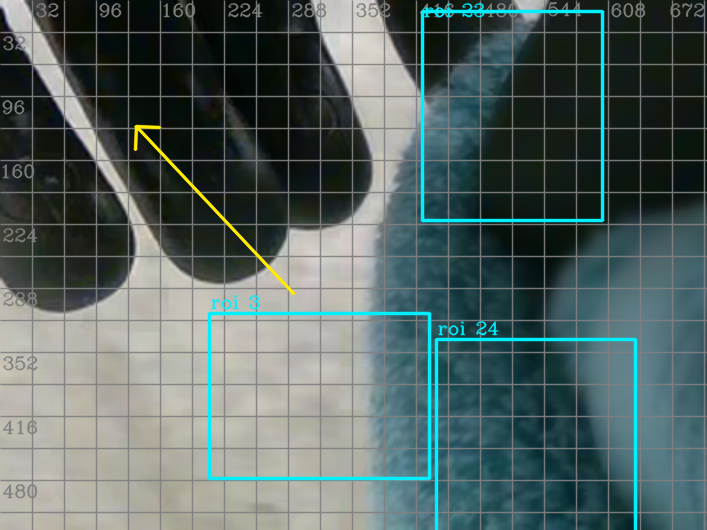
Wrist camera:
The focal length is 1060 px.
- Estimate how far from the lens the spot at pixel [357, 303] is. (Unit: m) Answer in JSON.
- {"result_m": 0.803}
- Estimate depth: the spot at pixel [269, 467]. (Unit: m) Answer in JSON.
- {"result_m": 0.736}
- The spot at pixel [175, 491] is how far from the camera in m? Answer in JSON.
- {"result_m": 0.712}
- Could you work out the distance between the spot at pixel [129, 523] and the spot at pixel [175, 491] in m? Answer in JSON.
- {"result_m": 0.037}
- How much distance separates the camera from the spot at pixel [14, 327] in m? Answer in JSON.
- {"result_m": 0.726}
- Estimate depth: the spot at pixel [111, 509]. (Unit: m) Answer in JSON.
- {"result_m": 0.696}
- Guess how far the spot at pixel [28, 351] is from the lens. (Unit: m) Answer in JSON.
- {"result_m": 0.722}
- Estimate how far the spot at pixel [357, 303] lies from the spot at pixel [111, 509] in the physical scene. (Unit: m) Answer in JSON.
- {"result_m": 0.238}
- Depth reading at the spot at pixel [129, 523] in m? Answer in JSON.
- {"result_m": 0.696}
